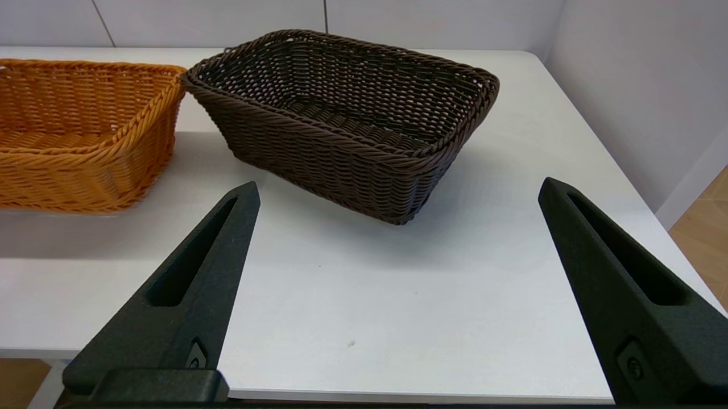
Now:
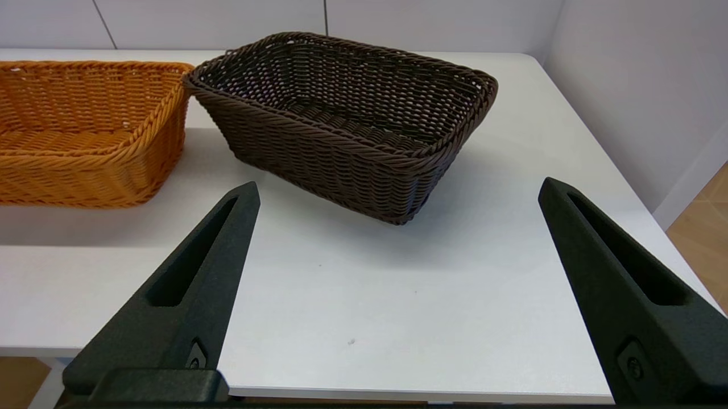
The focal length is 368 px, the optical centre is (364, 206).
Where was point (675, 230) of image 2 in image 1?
[678, 229]
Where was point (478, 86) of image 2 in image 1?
[479, 84]
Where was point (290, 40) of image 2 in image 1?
[289, 37]
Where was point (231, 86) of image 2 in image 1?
[229, 84]
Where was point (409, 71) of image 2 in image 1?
[409, 69]
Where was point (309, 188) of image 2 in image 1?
[309, 188]
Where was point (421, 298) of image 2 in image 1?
[421, 299]
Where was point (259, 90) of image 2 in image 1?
[258, 88]
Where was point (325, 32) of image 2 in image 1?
[325, 29]
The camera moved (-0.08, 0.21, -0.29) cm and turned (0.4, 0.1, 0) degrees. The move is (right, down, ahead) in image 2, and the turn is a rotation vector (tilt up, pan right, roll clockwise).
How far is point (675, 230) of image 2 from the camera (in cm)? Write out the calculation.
Match in image 1: (678, 229)
Lens distortion: small
With the camera's turn undone = (678, 229) rotated by (-0.4, -0.1, 0) degrees = (677, 232)
Disparity in x = 677 - 675 = 2 px, too small to triangulate
Depth ≈ 41.7 cm
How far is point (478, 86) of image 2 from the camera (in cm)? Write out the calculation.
Match in image 1: (479, 84)
Lens distortion: small
With the camera's turn undone = (479, 84) rotated by (-0.4, -0.1, 0) degrees = (478, 87)
Disparity in y = 87 - 86 = 1 px, too small to triangulate
Depth ≈ 38.3 cm
